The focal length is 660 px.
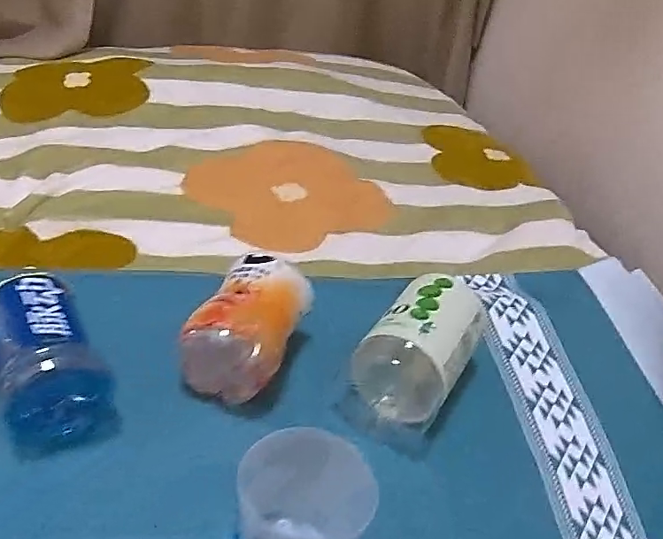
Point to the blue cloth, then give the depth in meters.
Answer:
(154, 521), 0.317 meters

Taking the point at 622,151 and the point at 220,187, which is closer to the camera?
the point at 220,187

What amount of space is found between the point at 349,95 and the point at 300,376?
2.949ft

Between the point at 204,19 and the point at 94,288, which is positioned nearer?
the point at 94,288

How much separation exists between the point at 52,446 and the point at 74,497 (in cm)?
3.7

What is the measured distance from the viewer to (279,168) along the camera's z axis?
977 mm

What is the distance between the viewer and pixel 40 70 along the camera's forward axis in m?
1.11

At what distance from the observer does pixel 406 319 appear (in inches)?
15.46

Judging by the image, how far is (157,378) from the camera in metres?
0.40

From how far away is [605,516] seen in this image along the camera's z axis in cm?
38.6

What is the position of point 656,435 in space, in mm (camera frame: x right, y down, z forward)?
(257, 109, 456)

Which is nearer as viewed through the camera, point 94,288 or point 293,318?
point 293,318

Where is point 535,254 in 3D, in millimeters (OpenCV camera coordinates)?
(277, -31, 871)

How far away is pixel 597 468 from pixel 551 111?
99.8cm

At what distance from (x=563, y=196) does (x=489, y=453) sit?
95.8 centimetres

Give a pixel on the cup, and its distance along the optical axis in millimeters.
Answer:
[304, 517], 280 millimeters

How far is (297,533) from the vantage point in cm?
25.7

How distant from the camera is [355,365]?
0.40m

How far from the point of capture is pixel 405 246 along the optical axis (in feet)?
2.87
